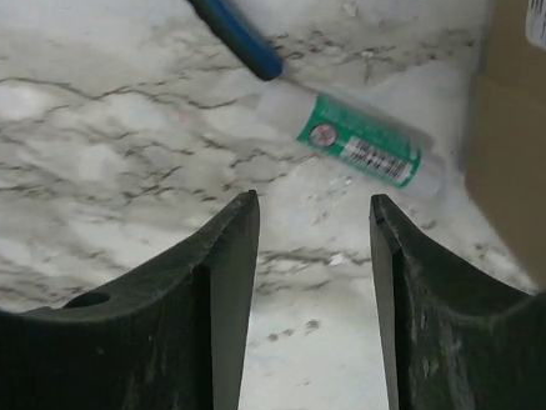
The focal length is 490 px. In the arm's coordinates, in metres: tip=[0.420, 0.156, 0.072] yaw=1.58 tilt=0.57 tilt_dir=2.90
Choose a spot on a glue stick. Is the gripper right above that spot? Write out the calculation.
Glue stick: pixel (321, 123)
Where the gripper would land: (298, 146)
Offset right in the image ≈ 0.007 m
Offset up in the image ≈ 0.015 m
Image right, in the arm's axes = (cos(yaw), sin(yaw)) = (cos(1.58), sin(1.58)) = (-0.009, 1.000)
Image up, in the arm's axes = (-sin(yaw), cos(yaw)) = (-1.000, -0.009)
Move = offset right × image right + offset up × image up = 0.007 × (-0.009, 1.000) + 0.015 × (-1.000, -0.009) = (-0.015, 0.007) m
New position = tip + move = (0.420, 0.156) + (-0.015, 0.007) = (0.405, 0.163) m
Distance to move = √((-0.015)² + 0.007²) = 0.017 m
Lined up (within 0.02 m)? 0.017 < 0.02, so yes
